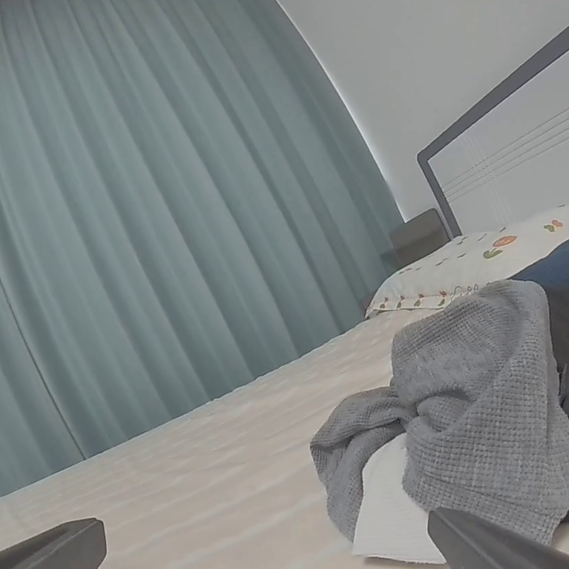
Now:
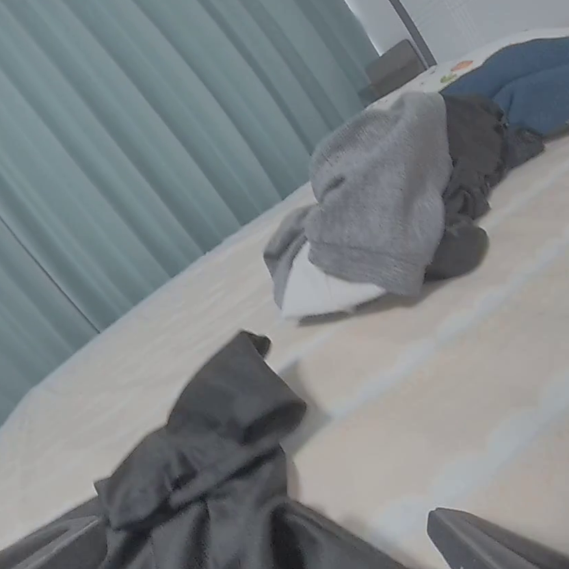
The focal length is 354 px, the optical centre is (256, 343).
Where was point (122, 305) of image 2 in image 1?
[112, 432]
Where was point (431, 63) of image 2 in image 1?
[457, 234]
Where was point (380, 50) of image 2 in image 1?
[406, 217]
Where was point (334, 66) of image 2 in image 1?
[360, 228]
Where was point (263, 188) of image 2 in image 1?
[280, 339]
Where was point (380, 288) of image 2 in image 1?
hidden
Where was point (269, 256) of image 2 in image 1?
[318, 446]
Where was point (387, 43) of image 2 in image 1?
[414, 211]
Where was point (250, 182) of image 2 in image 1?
[268, 331]
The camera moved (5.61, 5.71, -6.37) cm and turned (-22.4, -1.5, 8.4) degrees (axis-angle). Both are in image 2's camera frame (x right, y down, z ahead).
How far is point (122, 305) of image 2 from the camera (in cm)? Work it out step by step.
In image 1: (112, 432)
Lens distortion: too large to triangulate
Estimated depth: about 150.1 cm
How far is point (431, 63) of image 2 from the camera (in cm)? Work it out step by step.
In image 1: (457, 234)
Lens distortion: too large to triangulate
Estimated depth: about 93.5 cm
